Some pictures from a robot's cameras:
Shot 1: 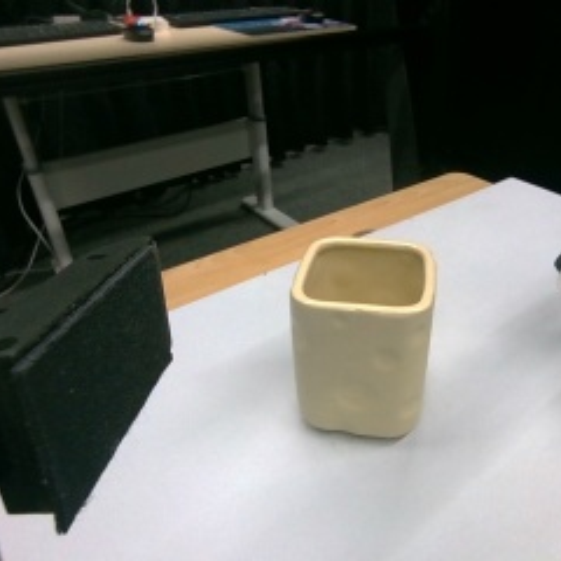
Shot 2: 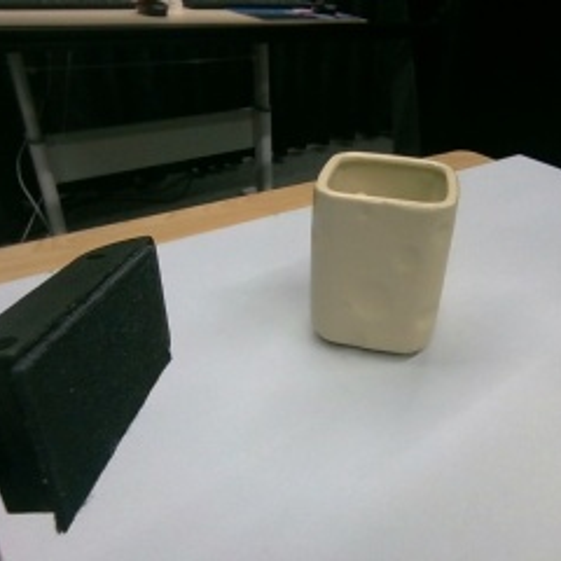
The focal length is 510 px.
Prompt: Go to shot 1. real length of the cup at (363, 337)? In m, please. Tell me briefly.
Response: Roughly 0.125 m at its longest.

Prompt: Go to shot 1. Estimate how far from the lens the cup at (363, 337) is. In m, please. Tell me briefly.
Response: Close to 0.284 m.

